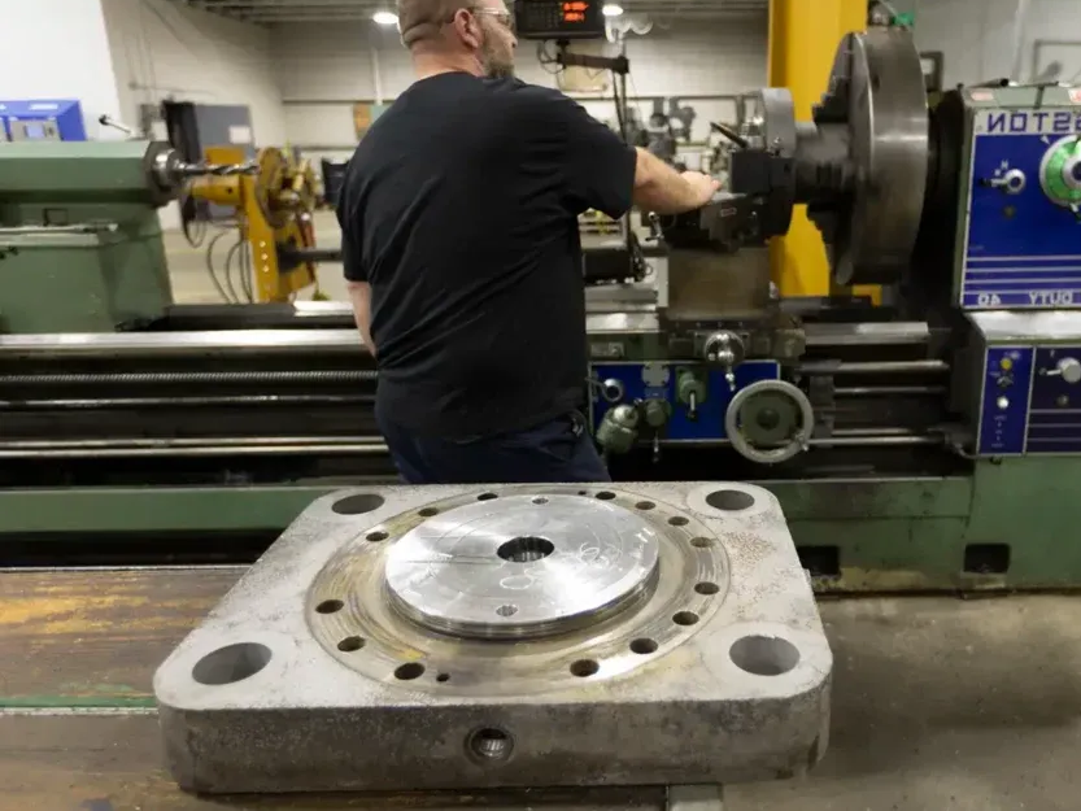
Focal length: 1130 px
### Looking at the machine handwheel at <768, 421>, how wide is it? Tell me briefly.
It measures about 0.2 m.

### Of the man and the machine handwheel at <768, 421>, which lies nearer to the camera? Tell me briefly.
The nearer one is the man.

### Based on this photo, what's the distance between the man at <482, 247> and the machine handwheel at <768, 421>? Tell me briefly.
roughly 0.9 m

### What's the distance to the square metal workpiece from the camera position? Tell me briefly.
Roughly 1.0 m from the viewpoint.

